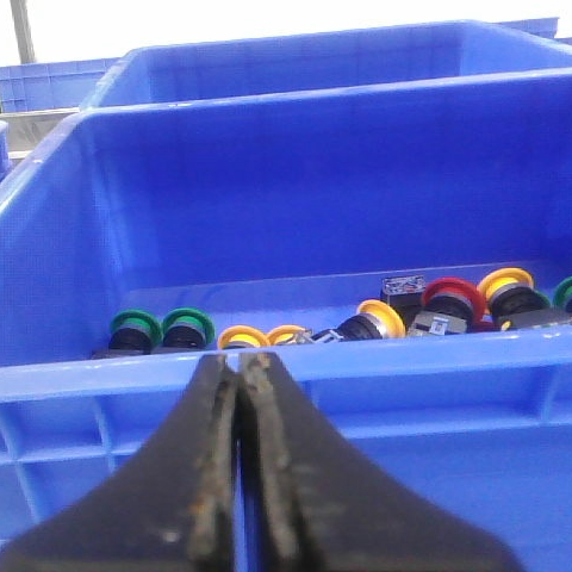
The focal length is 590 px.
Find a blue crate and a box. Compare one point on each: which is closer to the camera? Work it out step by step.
Blue crate: at (395, 54), depth: about 68.0 cm
Box: at (265, 213), depth: about 47.0 cm
Comparison: 47.0 < 68.0
Closer: box
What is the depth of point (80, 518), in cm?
6.0
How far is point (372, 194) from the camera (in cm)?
46.4
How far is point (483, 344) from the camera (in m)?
0.171
